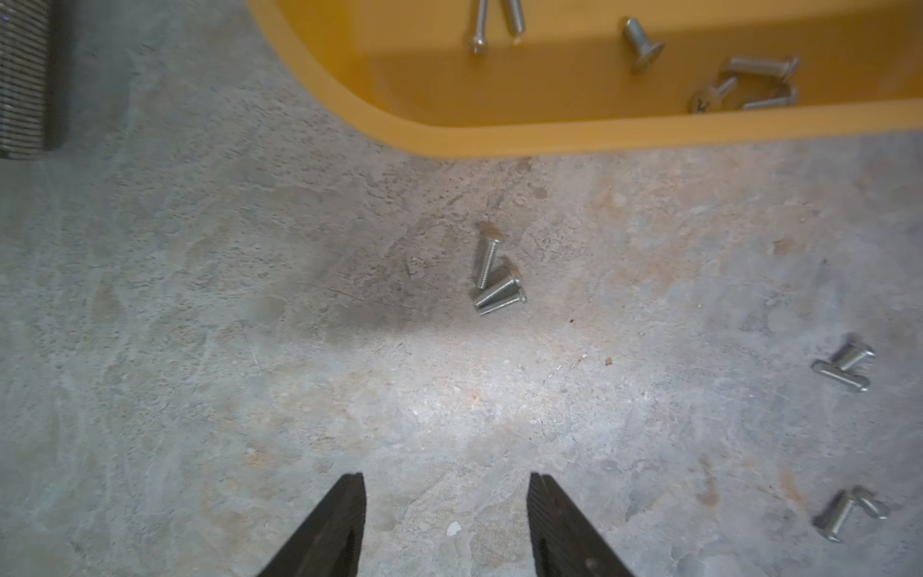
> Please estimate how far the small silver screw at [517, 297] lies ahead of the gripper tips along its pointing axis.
0.067 meters
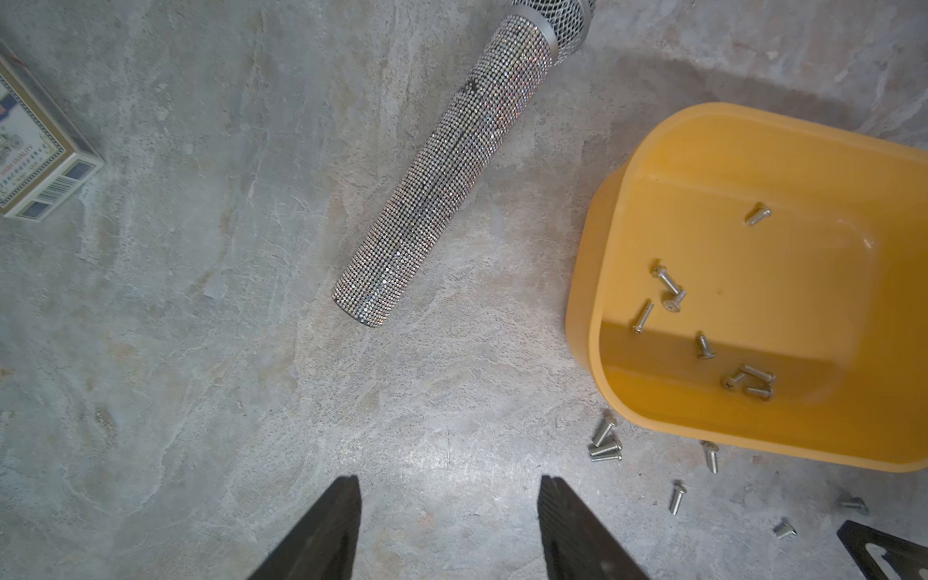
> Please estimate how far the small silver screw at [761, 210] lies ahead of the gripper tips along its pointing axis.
0.168 meters
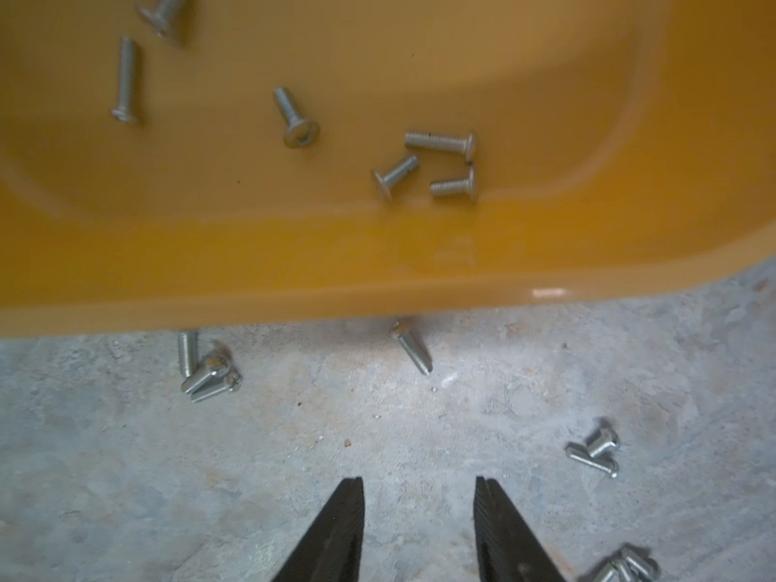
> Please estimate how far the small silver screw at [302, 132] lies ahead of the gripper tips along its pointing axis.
0.052 meters
